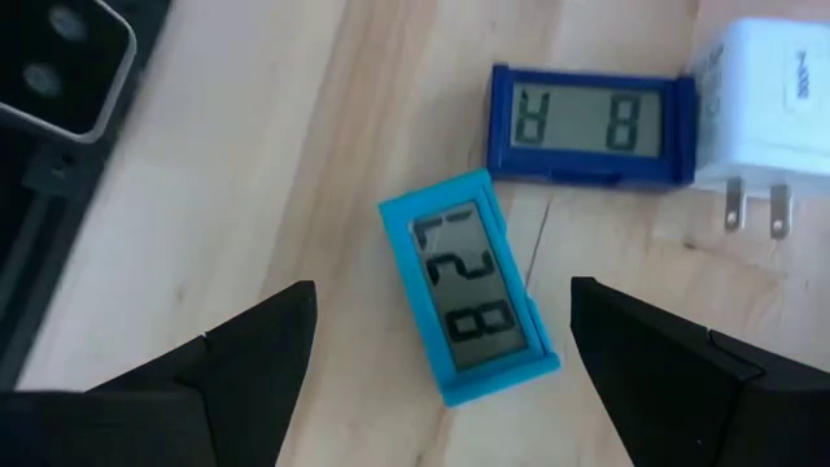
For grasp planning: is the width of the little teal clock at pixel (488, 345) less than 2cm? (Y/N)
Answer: N
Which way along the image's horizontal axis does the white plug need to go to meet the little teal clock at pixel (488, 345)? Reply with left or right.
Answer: left
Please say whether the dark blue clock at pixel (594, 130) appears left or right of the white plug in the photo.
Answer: left
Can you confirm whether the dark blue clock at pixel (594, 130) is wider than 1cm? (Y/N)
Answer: Y
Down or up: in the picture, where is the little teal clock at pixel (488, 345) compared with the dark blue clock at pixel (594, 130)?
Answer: down
